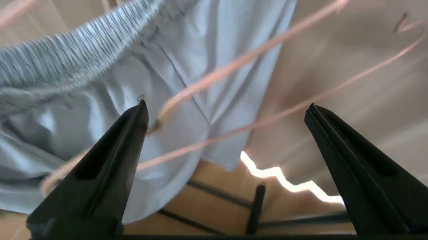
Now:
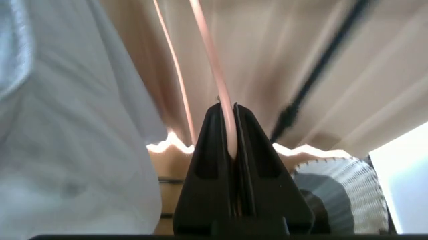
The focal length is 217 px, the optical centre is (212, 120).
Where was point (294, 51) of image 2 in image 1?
[405, 112]
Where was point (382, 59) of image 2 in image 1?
out of view
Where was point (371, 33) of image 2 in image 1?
out of view
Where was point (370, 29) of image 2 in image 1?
out of view
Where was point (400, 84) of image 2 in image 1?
out of view
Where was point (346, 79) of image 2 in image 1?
out of view
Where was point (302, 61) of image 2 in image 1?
[406, 125]
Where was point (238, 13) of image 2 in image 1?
[365, 56]
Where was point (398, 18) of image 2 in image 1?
out of view
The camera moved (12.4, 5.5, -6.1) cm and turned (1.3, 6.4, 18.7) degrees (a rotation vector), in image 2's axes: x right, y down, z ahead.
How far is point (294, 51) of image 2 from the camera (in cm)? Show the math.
Match in image 1: (405, 112)
Lens distortion: small
Without the rotation = (405, 112) rotated by (-1.3, -6.4, -18.7) degrees = (355, 65)
Parallax in x = 355 - 294 = 61 px
Pixels from centre = 355 - 212 = 143 px
Depth = (focal length * move right - pixels from centre * move ahead) / parallax = (217 * 12.4 - 143 * (-6.1)) / 61 = (2690.8 - (-872.3)) / 61 = 3563.1 / 61 = 58.4 cm
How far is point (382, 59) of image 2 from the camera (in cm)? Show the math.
Match in image 1: out of view, so can't triangulate
Depth: about 59.9 cm
